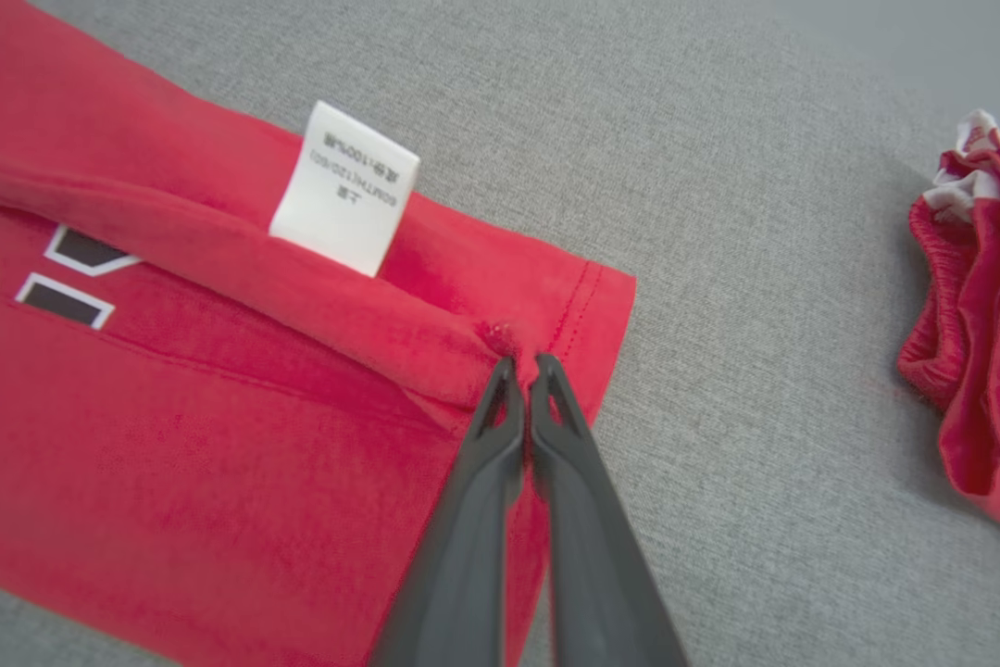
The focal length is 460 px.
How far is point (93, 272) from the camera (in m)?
0.136
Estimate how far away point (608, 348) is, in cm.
13.8
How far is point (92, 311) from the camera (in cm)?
13.3
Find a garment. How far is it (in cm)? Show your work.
Location: (149, 435)
Endpoints: (70, 617), (291, 132)
Size in the image = sqrt((291 - 70)^2 + (617 - 132)^2) = 533 px
Actual size ≈ 15.2 cm
Distance = focal length * actual size / size in the image = 460 * 15.2 / 533 = 13.1 cm
